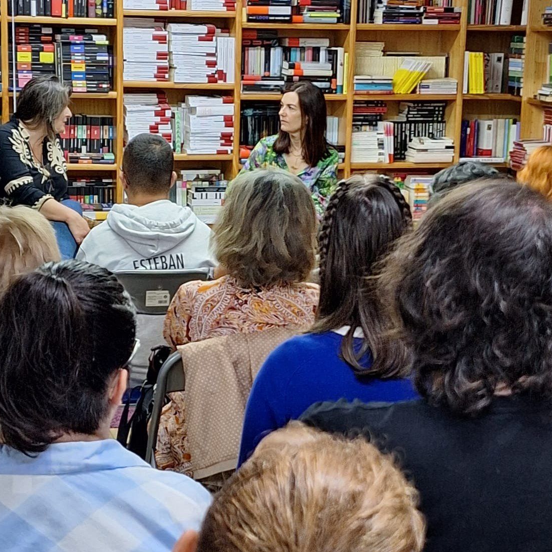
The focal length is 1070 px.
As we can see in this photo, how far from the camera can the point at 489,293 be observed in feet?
4.57

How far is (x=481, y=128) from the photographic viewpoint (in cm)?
647

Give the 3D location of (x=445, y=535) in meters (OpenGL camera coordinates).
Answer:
(0.21, -0.32, -1.31)

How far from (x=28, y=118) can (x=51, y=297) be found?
355cm

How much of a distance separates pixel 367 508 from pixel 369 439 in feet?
1.84

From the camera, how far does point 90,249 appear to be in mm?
3593

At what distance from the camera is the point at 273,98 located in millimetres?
6209

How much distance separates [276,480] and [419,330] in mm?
698

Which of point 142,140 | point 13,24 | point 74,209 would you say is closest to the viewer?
point 142,140

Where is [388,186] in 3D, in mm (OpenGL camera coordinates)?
(221, 175, -2122)

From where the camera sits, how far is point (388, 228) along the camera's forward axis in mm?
2059

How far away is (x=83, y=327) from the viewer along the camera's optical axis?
1534mm

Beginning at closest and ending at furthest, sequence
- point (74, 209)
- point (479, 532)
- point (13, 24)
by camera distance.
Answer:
1. point (479, 532)
2. point (74, 209)
3. point (13, 24)

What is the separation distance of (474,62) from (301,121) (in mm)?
1697

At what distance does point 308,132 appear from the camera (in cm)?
509

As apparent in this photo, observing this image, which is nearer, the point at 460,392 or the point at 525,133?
the point at 460,392

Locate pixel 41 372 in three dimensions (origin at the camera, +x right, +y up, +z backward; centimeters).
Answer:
(-33, -13, -149)

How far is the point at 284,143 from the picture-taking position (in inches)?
202

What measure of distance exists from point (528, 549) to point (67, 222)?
3.61 meters

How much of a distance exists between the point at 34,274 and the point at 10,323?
10cm

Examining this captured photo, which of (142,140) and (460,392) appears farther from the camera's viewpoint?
(142,140)

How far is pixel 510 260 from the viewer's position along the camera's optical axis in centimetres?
140

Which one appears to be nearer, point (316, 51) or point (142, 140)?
point (142, 140)
